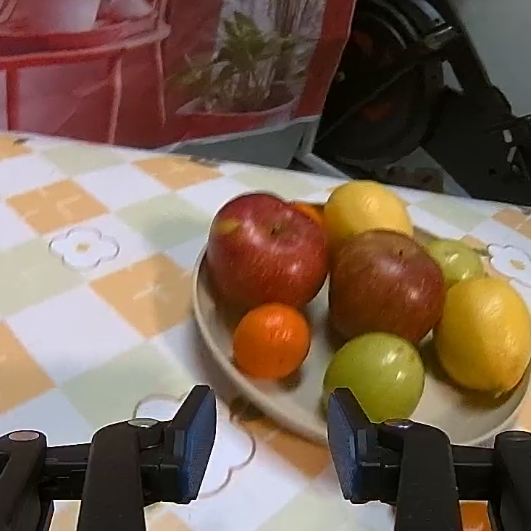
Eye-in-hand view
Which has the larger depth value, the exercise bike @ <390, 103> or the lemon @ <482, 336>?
the exercise bike
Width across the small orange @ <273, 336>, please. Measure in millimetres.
36 millimetres
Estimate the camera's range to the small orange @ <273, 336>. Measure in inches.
9.8 inches
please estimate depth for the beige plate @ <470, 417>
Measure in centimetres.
26.2 centimetres
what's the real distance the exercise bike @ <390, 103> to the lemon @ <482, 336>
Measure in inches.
45.0 inches
